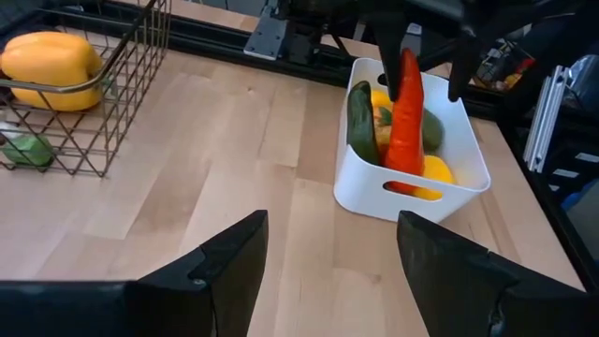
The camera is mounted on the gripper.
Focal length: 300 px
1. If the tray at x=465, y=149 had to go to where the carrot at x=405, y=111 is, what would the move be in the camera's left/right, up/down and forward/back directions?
Left 3 in, up 1 in and back 3 in
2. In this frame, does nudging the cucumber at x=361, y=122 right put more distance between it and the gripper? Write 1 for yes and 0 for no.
1
